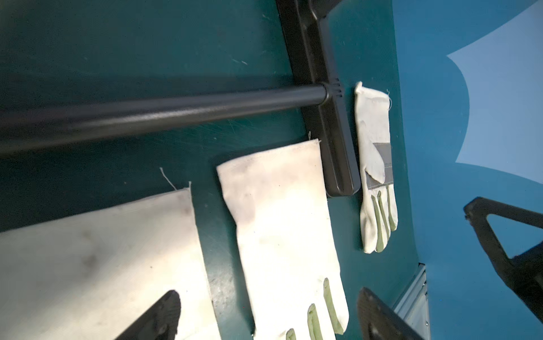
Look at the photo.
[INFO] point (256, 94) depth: 15.7 cm.
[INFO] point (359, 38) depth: 31.8 cm.
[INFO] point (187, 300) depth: 13.9 cm.
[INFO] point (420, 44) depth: 41.6 cm.
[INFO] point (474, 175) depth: 40.6 cm.
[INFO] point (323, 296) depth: 23.2 cm.
